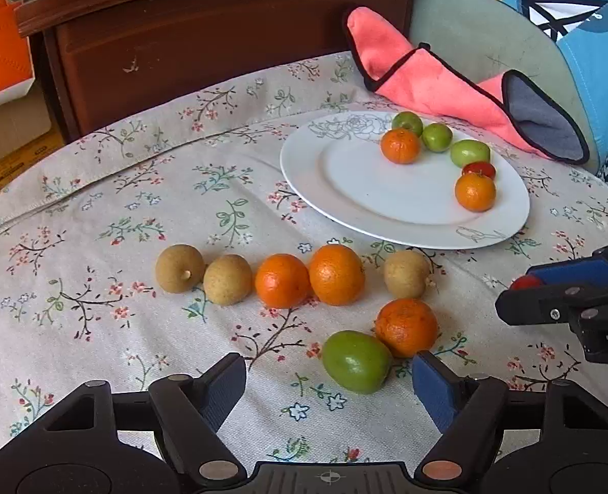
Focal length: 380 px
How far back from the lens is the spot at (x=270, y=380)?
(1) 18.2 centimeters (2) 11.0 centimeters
(1)
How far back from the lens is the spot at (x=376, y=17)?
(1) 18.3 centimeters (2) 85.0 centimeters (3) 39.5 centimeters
(3)
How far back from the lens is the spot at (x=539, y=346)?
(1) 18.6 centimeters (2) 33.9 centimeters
(1)
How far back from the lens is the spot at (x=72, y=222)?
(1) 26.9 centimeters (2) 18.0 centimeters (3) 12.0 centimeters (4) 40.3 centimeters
(1)
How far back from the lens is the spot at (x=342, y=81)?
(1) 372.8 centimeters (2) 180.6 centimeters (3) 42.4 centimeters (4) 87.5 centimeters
(3)
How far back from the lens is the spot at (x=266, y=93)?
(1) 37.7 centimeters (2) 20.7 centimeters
(1)
